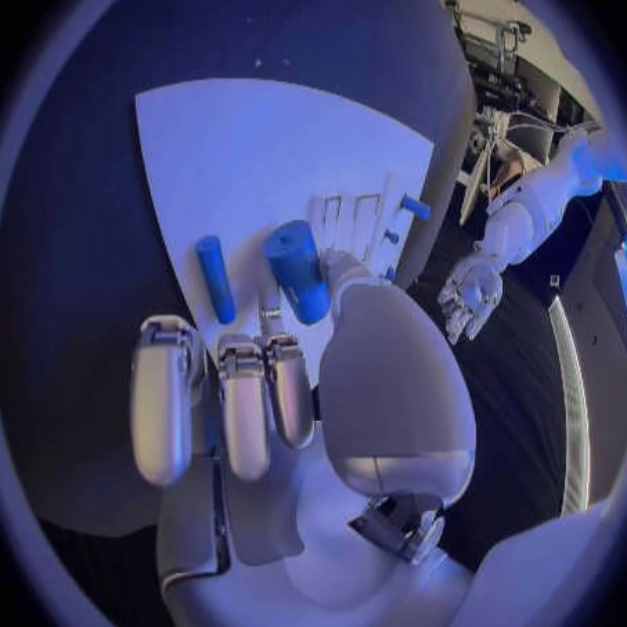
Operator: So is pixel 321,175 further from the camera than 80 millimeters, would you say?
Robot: Yes
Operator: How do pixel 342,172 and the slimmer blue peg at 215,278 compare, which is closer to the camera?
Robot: The slimmer blue peg at 215,278
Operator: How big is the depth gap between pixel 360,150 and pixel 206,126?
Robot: 77 millimeters
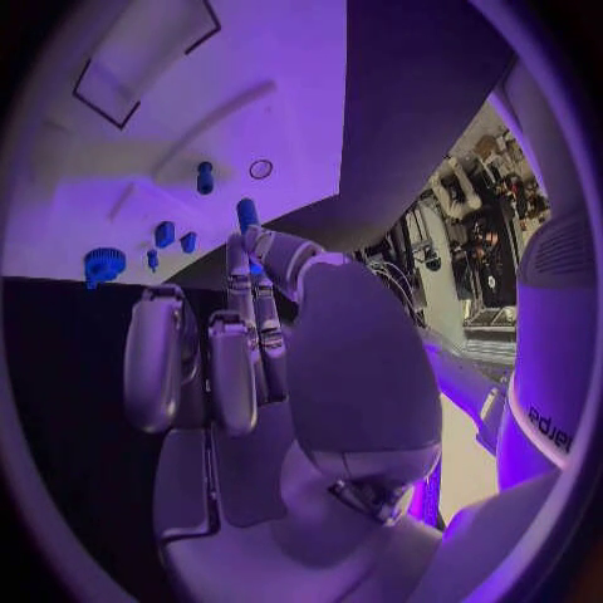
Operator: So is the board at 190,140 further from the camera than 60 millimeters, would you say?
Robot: Yes
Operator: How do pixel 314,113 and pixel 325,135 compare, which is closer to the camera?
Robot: Pixel 314,113
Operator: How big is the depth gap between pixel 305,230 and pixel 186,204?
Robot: 183 millimeters
